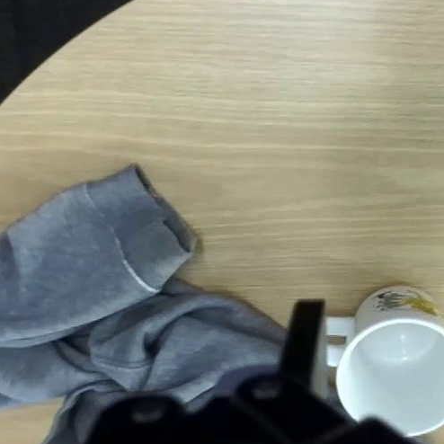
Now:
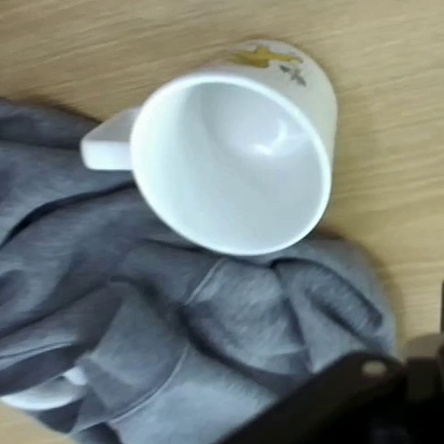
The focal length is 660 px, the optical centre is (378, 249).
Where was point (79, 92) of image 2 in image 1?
[262, 294]
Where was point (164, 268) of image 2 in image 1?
hidden
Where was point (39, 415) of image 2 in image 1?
out of view
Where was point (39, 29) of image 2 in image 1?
[253, 249]
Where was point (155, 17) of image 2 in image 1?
[339, 258]
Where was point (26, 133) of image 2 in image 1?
[224, 319]
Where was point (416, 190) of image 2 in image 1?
out of view
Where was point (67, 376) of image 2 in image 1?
out of view
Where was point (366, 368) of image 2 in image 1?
on the gripper
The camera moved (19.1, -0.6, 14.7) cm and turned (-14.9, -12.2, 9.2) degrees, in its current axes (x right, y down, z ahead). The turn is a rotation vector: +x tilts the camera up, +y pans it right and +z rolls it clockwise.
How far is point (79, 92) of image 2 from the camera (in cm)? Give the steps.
Match in image 1: (262, 294)
Lens distortion: small
With the camera's turn undone = (262, 294) rotated by (14.9, 12.2, -9.2) degrees = (398, 128)
Disparity in x = 398 − 79 = 319 px
Pixels from centre = 398 − 378 = 20 px
Depth = (focal length × move right − pixels from centre × move ahead) / disparity = (660 × 19.1 − 20 × 14.7) / 319 = (12606 − 294) / 319 = 12312 / 319 = 38.6 cm
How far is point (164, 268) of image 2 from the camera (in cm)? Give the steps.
Match in image 1: hidden, so can't triangulate
Estimated depth ≈ 38.0 cm
